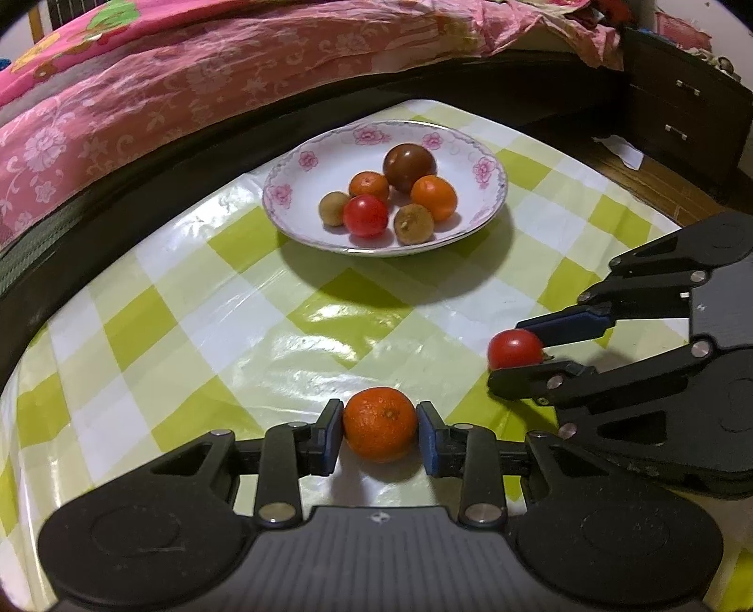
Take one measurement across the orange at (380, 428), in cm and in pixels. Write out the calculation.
Physical size ≈ 3.2 cm
Endpoints: (380, 387), (380, 462)
Apparent size = 462 − 387 = 75 px
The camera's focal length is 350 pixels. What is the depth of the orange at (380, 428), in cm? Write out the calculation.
Distance from the camera = focal length × physical size ÷ apparent size = 350 × 3.2 ÷ 75 = 14.9 cm
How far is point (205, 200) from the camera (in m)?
0.277
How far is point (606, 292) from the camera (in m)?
0.138
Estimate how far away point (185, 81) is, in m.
0.215
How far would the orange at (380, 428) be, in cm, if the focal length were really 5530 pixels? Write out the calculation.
Distance from the camera = focal length × physical size ÷ apparent size = 5530 × 3.2 ÷ 75 = 235.9 cm
